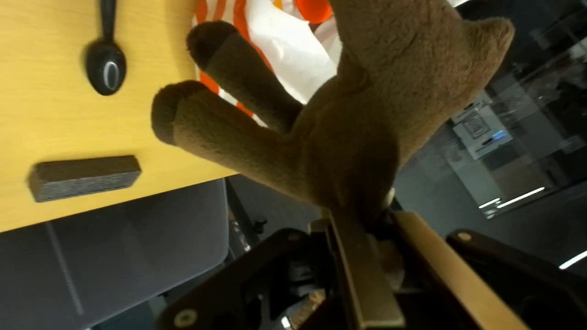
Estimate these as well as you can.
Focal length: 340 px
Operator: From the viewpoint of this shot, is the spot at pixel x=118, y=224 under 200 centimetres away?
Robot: Yes.
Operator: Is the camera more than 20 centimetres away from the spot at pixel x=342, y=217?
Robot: No.
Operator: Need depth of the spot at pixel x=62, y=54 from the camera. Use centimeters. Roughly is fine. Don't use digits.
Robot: Twenty-eight centimetres.
